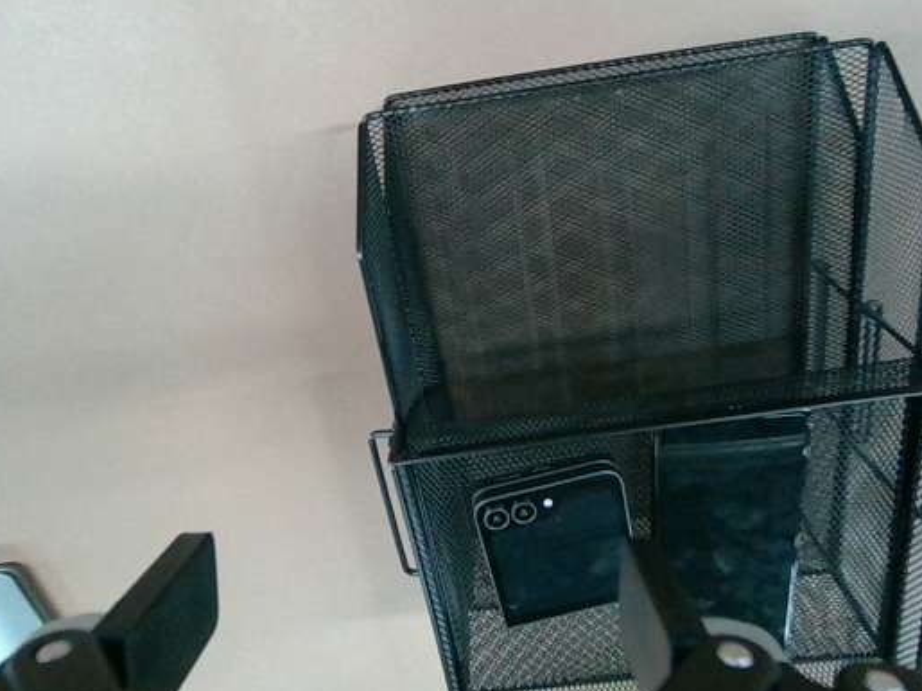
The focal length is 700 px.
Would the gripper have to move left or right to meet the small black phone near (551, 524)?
Right.

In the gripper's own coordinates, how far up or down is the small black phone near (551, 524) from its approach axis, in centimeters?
Down: 6.5 centimeters.

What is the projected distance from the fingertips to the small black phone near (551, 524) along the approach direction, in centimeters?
16.0 centimeters.

